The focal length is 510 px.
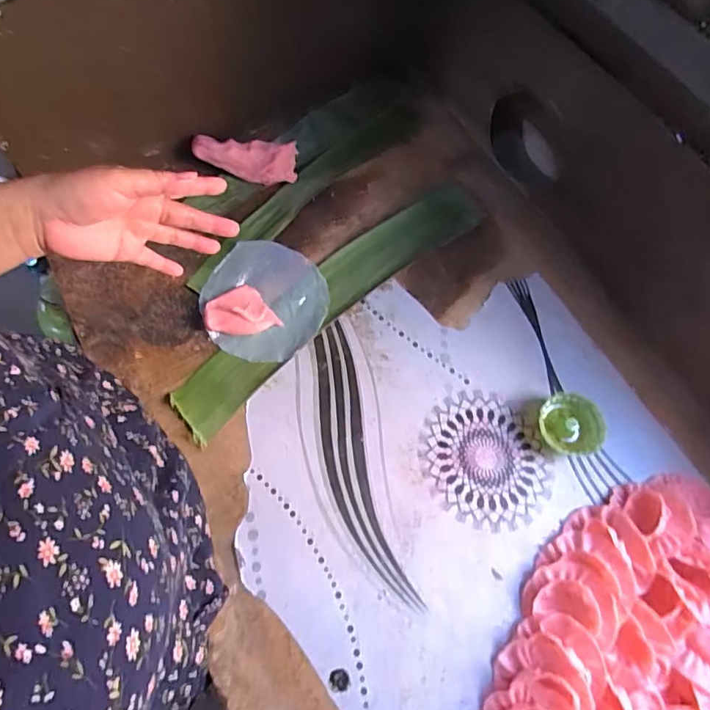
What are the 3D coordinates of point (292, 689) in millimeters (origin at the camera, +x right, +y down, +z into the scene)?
(-54, 279, 450)

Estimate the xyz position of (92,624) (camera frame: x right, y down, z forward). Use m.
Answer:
(-0.109, 0.111, 0.213)

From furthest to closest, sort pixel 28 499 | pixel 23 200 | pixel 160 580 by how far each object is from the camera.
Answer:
pixel 23 200 > pixel 160 580 > pixel 28 499

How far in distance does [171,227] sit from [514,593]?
444 mm

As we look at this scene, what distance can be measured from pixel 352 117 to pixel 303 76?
3.30 inches

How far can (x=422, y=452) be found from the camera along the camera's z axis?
0.528m

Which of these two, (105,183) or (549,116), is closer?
(105,183)

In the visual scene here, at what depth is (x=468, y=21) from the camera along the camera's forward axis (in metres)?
0.599

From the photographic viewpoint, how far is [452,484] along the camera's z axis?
522 mm

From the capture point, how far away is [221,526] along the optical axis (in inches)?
19.00

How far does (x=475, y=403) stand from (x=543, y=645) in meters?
0.214

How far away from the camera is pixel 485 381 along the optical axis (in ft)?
1.837

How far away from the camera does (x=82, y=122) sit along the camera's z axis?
19.16 inches

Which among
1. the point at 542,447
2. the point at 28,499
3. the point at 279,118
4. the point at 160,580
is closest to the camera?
the point at 28,499

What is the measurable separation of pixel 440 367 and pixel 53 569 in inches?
16.45

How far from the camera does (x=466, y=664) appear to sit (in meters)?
0.473

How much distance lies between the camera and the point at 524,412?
1.811 feet

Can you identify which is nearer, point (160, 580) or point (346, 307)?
point (160, 580)

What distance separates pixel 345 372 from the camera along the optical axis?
55.5 centimetres

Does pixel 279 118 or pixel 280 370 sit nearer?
pixel 280 370

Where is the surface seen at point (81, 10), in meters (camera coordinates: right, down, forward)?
(-0.234, -0.295, 0.400)

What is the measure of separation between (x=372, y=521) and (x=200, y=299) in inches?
11.56

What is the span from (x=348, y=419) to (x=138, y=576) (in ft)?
1.019
